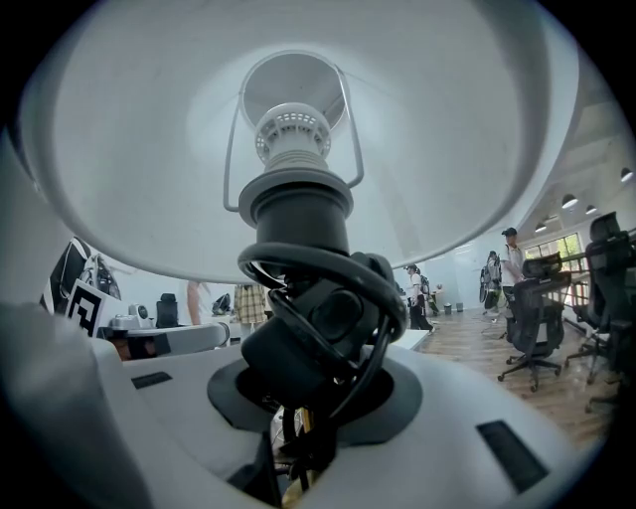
What's the z-distance of point (256, 292) from the camera?
[1] 7.74 m [2] 1.97 m [3] 3.90 m
[2] 1.97 m
